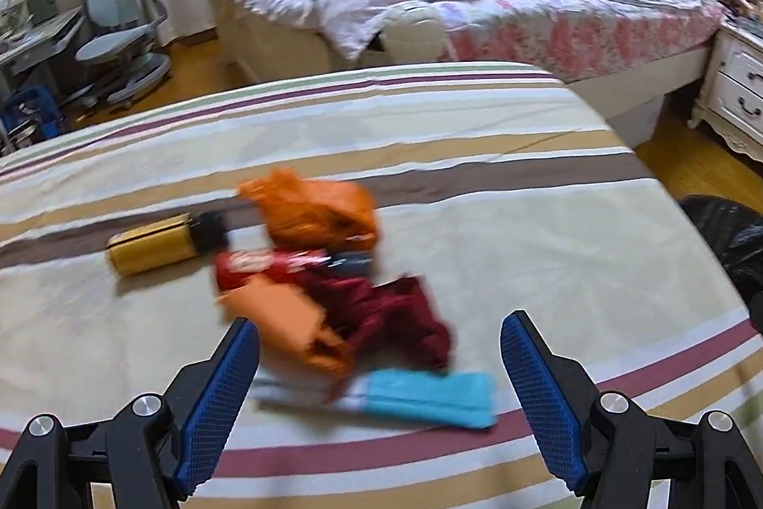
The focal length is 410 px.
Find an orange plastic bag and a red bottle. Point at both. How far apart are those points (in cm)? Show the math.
Orange plastic bag: pixel (306, 213), depth: about 17.6 cm
Red bottle: pixel (283, 266), depth: about 16.5 cm
Difference across the image: about 2.4 cm
Depth difference = 17.6 - 16.5 = 1.1 cm
Straight-line distance = sqrt(difference across the image^2 + depth difference^2) = sqrt(2.4^2 + 1.1^2) = 2.6 cm
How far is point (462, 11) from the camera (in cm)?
59.0
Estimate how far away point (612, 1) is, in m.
0.77
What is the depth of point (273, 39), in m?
1.16
